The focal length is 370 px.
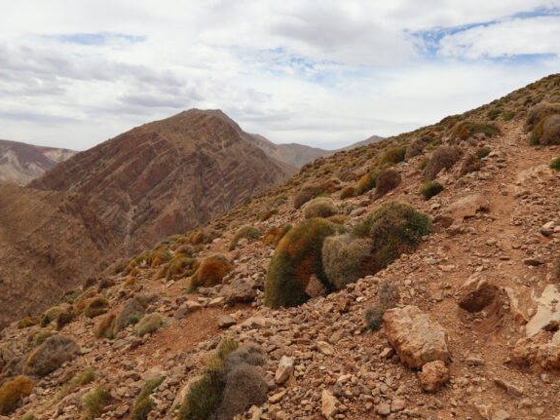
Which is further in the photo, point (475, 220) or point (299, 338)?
point (475, 220)

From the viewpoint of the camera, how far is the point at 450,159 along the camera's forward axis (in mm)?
14729

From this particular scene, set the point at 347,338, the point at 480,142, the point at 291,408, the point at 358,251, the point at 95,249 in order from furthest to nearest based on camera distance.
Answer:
the point at 95,249 > the point at 480,142 > the point at 358,251 > the point at 347,338 > the point at 291,408

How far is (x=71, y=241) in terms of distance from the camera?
70007 millimetres

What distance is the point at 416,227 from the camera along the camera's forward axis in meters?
9.15

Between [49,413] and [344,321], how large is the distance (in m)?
7.64

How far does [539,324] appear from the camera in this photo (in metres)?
5.32

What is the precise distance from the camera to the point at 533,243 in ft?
24.1

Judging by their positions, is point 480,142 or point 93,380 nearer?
point 93,380

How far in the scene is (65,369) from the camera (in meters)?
11.7

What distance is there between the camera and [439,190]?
12.5 m

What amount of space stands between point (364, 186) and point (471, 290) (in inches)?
504

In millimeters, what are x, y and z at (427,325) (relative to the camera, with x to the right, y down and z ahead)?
(2284, 1803, 5758)

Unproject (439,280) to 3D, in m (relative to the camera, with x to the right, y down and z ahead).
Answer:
(3.10, 1.36, 7.20)

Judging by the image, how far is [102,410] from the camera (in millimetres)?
7681

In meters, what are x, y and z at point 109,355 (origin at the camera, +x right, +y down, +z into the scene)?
(-5.32, 4.53, 11.27)

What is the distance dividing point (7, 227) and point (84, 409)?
71.2m

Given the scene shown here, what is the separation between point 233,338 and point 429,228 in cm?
543

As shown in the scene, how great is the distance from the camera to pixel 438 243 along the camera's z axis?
8.66m

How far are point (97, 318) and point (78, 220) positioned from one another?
67443mm

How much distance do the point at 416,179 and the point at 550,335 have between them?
11.7 meters

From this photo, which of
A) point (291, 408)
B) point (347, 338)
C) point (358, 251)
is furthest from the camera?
point (358, 251)
